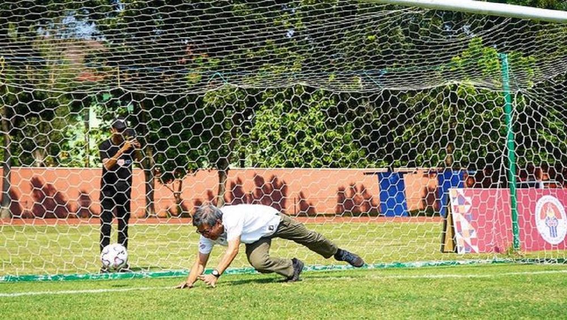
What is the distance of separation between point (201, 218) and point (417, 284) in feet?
6.46

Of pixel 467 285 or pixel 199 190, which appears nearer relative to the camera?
pixel 467 285

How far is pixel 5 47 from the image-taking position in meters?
18.9

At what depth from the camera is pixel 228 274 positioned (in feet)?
52.9

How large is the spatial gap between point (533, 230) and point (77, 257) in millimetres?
6233

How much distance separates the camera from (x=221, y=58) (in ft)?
82.6

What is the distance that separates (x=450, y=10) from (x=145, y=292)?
14.2 ft

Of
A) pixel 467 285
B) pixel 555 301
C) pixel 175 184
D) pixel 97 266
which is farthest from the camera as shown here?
pixel 175 184

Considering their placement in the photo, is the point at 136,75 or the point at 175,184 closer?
the point at 136,75

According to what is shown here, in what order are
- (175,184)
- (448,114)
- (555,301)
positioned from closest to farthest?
(555,301) → (448,114) → (175,184)

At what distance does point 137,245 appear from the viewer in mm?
24156

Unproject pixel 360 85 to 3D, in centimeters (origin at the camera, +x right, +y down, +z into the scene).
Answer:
(106, -103, 2109)

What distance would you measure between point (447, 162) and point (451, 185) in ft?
2.86

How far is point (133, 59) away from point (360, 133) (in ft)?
24.0

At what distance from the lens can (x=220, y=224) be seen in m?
13.1

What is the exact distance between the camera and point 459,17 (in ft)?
84.5

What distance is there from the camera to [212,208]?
42.7 feet

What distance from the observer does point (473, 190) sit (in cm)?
2178

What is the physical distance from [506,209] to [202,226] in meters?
9.46

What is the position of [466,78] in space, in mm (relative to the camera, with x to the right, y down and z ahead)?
(2544, -1133, 21187)

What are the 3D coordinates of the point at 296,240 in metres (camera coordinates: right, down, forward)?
(0.13, 0.78, 14.70)

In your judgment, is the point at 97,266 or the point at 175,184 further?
the point at 175,184

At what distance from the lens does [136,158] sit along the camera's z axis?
19016 millimetres
